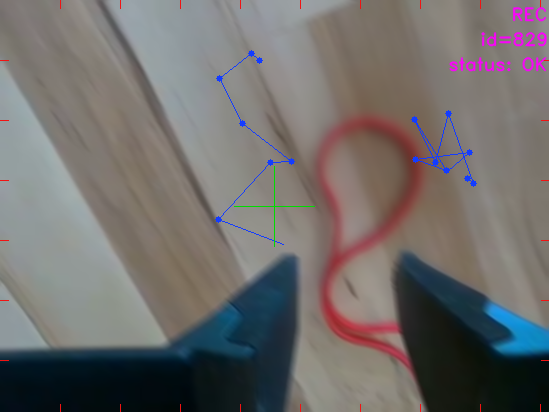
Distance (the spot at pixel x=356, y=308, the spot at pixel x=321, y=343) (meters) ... 0.022
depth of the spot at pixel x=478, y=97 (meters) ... 0.116
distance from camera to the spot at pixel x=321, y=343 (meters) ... 0.153
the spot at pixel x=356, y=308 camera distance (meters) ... 0.146
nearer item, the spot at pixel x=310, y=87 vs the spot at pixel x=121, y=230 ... spot at pixel x=310, y=87
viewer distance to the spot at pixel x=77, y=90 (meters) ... 0.134
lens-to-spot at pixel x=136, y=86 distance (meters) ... 0.131
